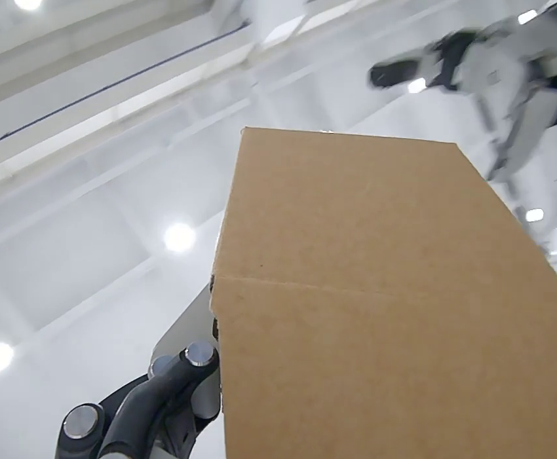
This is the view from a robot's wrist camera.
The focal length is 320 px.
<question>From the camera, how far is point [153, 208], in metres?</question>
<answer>3.51</answer>
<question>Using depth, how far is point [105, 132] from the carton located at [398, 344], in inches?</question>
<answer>148</answer>
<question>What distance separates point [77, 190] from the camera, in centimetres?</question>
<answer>325</answer>
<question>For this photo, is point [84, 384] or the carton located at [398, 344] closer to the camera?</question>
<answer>carton located at [398, 344]</answer>
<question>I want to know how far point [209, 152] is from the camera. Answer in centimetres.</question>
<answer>368</answer>
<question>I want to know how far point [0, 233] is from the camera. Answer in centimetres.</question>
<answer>305</answer>
